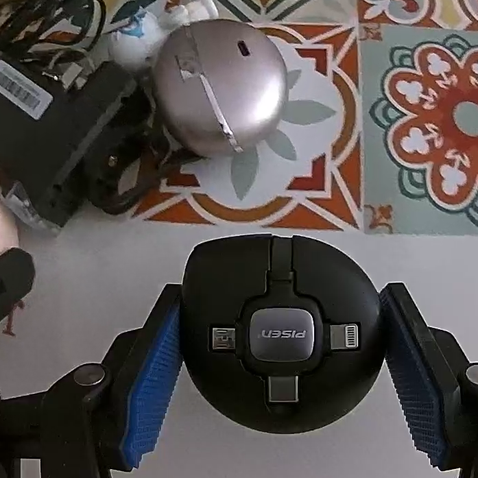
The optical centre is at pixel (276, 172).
[request] Taking the camera as the origin, where is the silver mouse? Express it as x, y, z in millimetres along x right, y up, z backward.
[reply] (-23, 39, -146)
